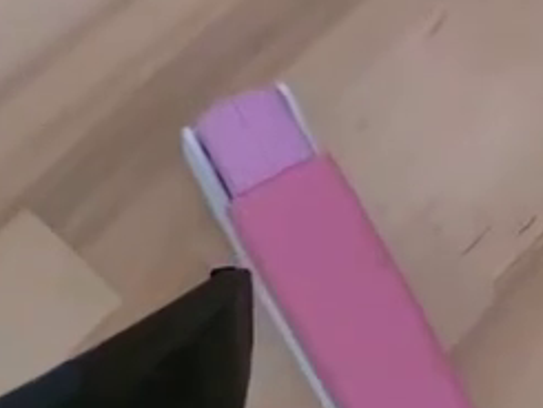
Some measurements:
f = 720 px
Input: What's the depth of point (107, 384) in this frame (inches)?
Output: That's 2.9 inches.
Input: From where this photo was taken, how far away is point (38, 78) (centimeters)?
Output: The camera is 23.8 centimeters from point (38, 78).
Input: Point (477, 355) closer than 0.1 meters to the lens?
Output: No
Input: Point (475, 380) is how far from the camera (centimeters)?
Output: Point (475, 380) sits about 25.9 centimeters away.
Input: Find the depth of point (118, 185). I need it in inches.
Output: Around 9.5 inches.
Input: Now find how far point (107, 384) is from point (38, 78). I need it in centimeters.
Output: 18.3 centimeters or so.
